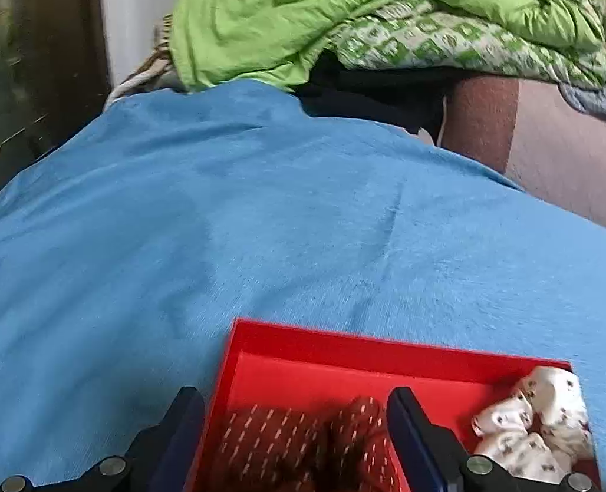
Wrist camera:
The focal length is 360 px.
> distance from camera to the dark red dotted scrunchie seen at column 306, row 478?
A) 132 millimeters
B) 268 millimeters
A) 132 millimeters
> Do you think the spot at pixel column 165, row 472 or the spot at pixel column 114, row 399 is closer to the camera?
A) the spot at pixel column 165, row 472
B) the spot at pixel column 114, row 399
A) the spot at pixel column 165, row 472
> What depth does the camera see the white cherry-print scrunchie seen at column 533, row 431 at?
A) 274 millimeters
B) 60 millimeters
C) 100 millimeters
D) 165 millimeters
D) 165 millimeters
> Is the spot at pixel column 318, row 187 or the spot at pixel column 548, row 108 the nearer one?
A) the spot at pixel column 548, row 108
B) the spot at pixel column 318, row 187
B) the spot at pixel column 318, row 187
